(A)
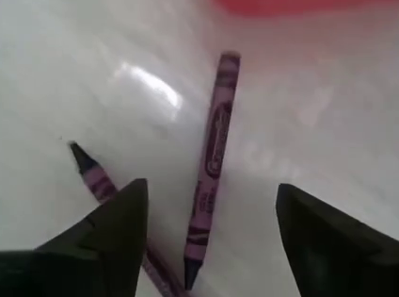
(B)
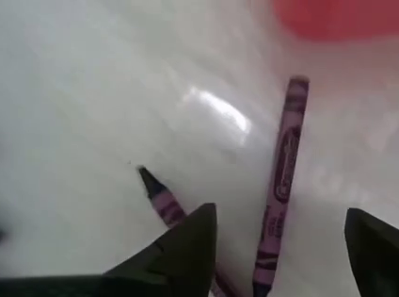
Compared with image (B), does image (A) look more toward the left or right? right
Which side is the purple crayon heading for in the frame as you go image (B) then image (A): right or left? left
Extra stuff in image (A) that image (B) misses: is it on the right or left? right
